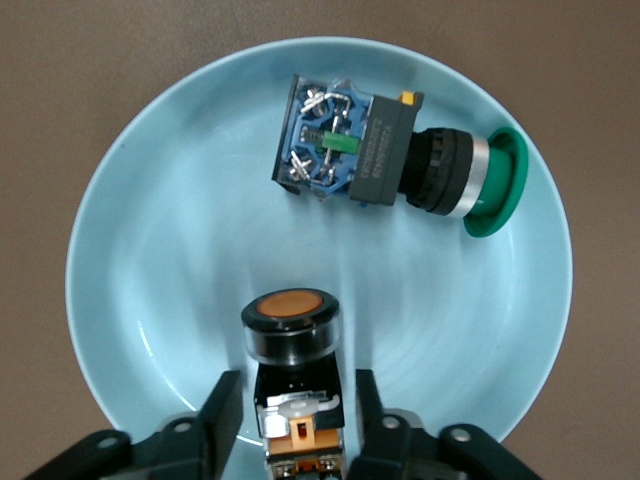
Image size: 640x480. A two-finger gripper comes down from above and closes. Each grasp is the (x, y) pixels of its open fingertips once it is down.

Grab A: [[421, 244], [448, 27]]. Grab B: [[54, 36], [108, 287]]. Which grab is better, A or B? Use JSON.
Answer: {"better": "A", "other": "finger_hits_object"}

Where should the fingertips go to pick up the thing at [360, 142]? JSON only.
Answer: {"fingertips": [[349, 232], [381, 14]]}

